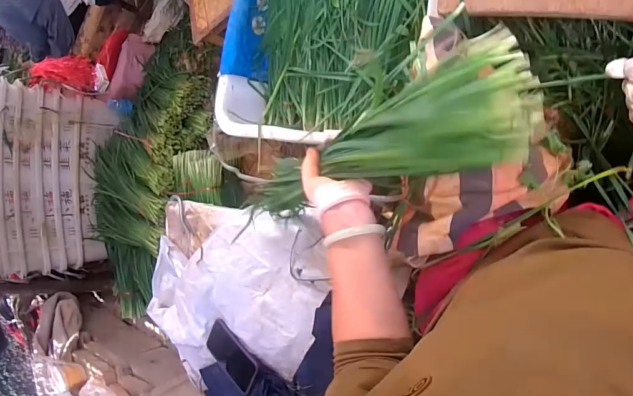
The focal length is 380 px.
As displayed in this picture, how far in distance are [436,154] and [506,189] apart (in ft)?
0.335

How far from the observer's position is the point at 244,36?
0.774 m

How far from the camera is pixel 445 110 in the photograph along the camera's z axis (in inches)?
14.44

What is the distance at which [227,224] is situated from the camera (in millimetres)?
733

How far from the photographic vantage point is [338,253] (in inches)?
17.71

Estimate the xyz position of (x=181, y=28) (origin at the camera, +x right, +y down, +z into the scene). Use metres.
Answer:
(-0.571, -0.628, 1.350)

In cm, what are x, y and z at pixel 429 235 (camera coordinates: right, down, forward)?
(13.0, 4.5, 43.6)

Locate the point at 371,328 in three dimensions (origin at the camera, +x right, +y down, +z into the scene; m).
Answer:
(0.054, 0.145, 0.403)

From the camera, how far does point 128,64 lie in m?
1.302

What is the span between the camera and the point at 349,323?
416mm

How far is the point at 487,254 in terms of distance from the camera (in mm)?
422

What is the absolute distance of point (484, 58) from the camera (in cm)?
37.9

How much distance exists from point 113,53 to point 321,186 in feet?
3.971

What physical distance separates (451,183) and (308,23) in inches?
19.49

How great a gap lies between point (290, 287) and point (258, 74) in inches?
18.67

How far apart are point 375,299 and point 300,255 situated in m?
0.244

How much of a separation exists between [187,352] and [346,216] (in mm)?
633

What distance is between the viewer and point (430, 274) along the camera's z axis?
482mm
